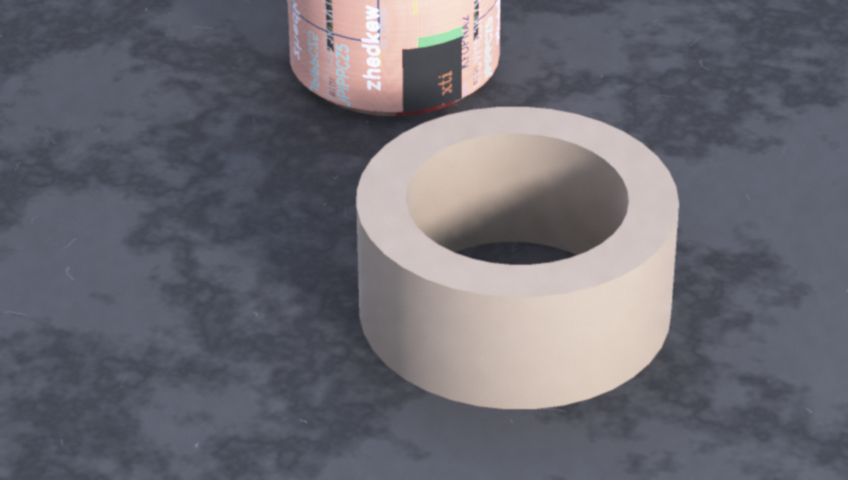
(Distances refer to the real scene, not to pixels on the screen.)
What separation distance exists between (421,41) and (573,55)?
87 mm

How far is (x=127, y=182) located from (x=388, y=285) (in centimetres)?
15.3

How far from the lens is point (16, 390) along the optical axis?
812mm

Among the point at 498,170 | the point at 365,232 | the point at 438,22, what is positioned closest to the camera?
the point at 365,232

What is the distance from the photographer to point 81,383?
2.672 ft

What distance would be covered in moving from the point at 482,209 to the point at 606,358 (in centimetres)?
9.2

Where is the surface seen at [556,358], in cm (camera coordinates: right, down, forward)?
(4.4, 3.9, 79.1)

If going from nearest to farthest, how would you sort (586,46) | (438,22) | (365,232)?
1. (365,232)
2. (438,22)
3. (586,46)

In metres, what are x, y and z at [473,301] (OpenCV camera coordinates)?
(0.016, 0.020, 0.778)

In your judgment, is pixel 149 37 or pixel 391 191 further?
pixel 149 37

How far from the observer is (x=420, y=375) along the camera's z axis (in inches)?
31.83

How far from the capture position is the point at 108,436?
79.3 cm

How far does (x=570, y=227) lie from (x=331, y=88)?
0.13 meters

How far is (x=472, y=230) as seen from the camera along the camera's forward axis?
0.87 meters

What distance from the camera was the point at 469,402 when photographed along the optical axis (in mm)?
804

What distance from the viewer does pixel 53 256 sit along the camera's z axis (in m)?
0.87

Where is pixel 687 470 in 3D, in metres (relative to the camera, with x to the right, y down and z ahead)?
(0.086, 0.075, 0.778)

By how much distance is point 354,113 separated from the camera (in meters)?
0.94

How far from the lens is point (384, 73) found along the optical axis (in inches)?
36.33

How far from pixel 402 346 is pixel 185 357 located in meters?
0.08

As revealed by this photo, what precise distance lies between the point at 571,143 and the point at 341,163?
0.11 m

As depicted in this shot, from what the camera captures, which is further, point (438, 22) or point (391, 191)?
point (438, 22)
